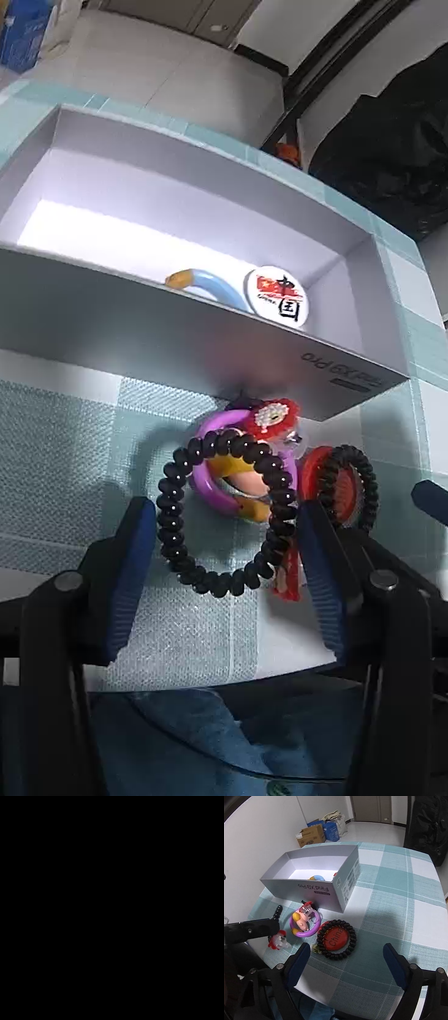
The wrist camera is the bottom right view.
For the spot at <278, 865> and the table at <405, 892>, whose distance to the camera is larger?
The spot at <278, 865>
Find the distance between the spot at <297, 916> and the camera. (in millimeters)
147 mm
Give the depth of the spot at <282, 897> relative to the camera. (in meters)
0.209 m
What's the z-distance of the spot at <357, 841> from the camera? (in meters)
1.158 m
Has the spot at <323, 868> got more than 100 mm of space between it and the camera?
Yes
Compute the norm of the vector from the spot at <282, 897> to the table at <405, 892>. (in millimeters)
238 mm
